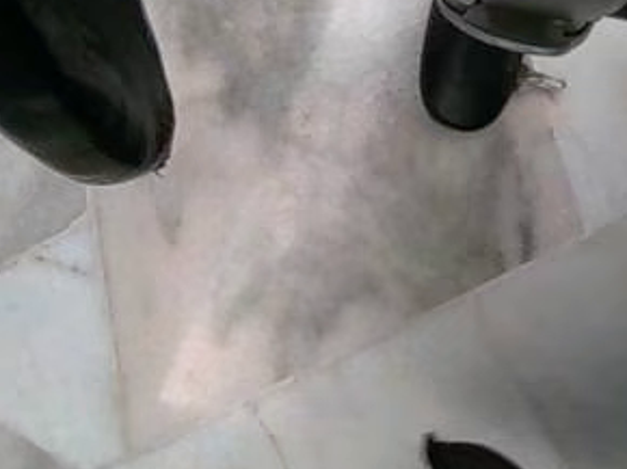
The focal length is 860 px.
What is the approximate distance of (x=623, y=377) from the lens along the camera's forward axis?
59.6 cm

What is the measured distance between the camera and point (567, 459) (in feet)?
1.980

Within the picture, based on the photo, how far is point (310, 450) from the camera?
62.7cm

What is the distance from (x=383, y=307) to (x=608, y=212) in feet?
0.568

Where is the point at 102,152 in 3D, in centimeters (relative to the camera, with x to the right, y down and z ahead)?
(-2.1, -0.8, 9.2)

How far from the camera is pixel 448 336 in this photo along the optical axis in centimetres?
61.0

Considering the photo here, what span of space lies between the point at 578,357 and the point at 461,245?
116 millimetres

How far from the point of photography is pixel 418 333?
613mm

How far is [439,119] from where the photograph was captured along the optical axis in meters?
0.600

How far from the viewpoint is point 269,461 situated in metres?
0.631

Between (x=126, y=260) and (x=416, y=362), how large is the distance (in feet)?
0.710

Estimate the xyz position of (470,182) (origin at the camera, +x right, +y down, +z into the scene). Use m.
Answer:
(0.111, -0.036, 0.603)

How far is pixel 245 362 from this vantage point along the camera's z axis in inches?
24.74

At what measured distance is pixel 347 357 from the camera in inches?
24.40

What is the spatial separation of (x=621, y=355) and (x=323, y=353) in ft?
0.698

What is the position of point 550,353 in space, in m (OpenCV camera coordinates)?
(0.169, 0.085, 0.601)

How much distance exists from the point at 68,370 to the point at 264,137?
21.7 centimetres

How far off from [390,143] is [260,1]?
0.133m
